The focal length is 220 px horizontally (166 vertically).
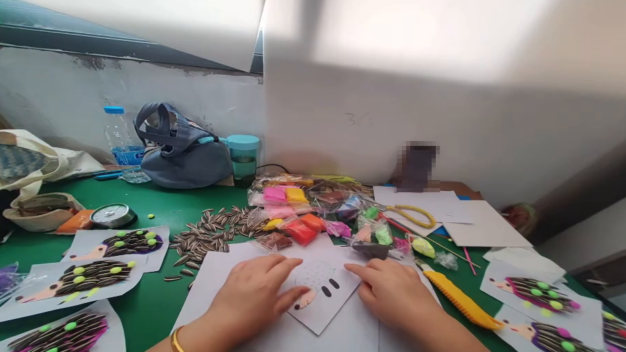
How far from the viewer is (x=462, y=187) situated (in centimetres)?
66.6

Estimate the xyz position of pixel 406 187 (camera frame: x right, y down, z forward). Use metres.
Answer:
(0.255, 0.046, 0.614)

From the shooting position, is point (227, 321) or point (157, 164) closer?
point (227, 321)

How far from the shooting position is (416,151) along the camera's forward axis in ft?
1.89

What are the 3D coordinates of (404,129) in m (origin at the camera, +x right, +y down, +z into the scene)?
(0.217, -0.144, 0.545)

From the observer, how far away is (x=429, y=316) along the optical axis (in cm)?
23.9

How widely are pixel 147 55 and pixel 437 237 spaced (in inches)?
30.50

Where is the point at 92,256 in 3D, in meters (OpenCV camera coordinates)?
(-0.367, 0.180, 0.342)

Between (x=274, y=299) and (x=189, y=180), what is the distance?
0.43 meters

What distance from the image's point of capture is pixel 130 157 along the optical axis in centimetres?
50.3

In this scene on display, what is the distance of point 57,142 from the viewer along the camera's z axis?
1.903 ft

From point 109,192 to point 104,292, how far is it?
13.11 inches

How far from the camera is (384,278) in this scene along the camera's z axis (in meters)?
0.30

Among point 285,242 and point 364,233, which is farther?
point 364,233

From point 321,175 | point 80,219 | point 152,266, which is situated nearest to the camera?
point 152,266

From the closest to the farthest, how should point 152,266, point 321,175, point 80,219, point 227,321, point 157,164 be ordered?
point 227,321, point 152,266, point 80,219, point 157,164, point 321,175

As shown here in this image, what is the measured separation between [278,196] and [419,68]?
1.428ft

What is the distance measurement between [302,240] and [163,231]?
260 millimetres

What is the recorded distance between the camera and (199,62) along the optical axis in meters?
0.45

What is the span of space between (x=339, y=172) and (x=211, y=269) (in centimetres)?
44.6

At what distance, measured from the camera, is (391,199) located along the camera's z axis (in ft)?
1.92

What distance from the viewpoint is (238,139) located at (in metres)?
0.50

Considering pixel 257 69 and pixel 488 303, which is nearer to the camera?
pixel 488 303
